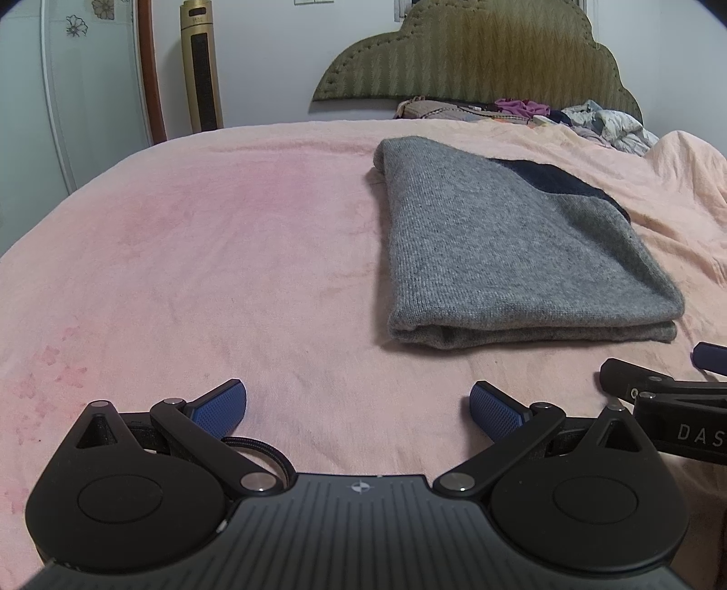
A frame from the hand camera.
The depth of the pink bedspread at 205,236 is 274 mm.
The depth of the spot at 126,130 is 1027 mm.
The depth of the spot at 358,101 is 1350 mm.
The depth of the spot at 375,51 is 1185 mm.
The depth of the spot at 460,223 is 208 mm.
The depth of the spot at 388,267 is 228 mm.
The camera is separated from the spot at 461,469 by 65 mm.
